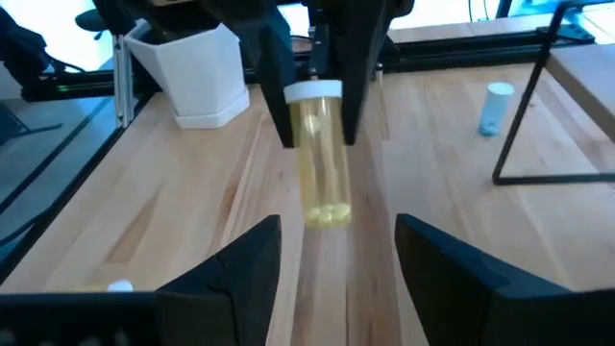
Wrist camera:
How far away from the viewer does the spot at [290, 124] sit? about 15.7 cm
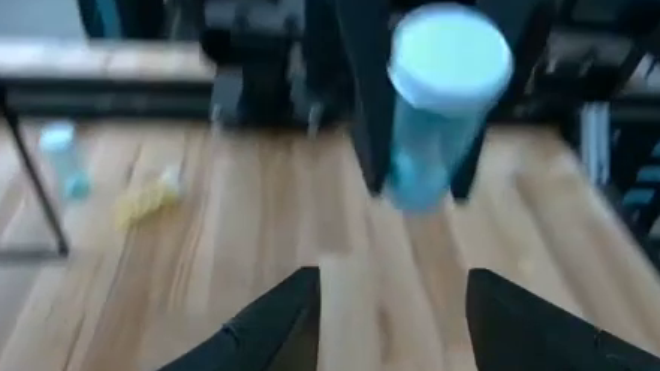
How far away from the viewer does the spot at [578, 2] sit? about 19.4 cm
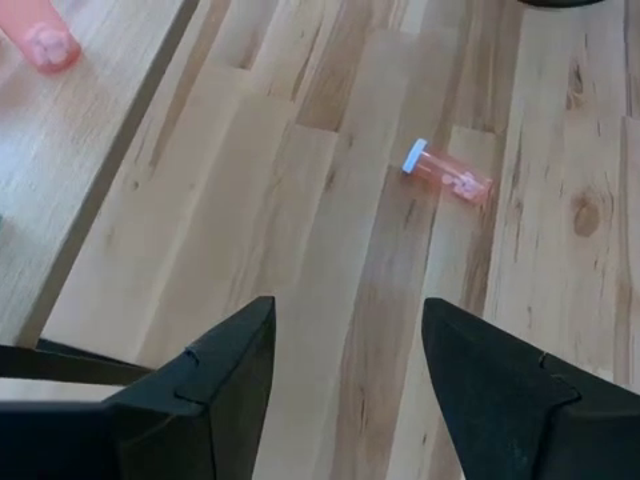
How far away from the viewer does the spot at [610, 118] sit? about 34.9 cm
